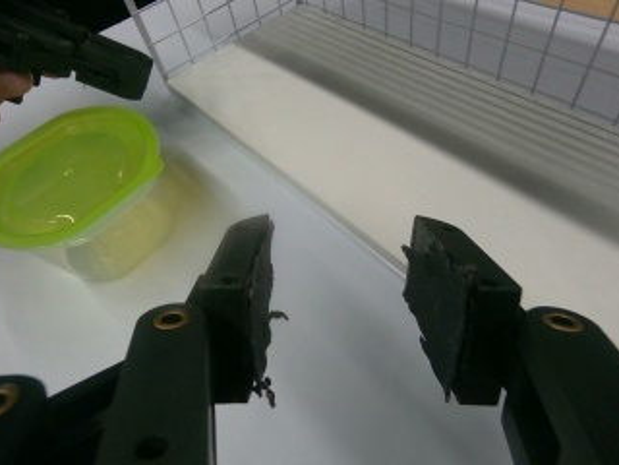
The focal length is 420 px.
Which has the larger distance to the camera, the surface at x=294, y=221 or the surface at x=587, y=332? It's the surface at x=294, y=221.
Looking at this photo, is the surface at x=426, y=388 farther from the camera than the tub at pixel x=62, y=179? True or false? False
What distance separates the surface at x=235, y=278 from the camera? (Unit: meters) 0.077 meters from the camera.
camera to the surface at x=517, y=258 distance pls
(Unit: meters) It's 0.205 meters away.
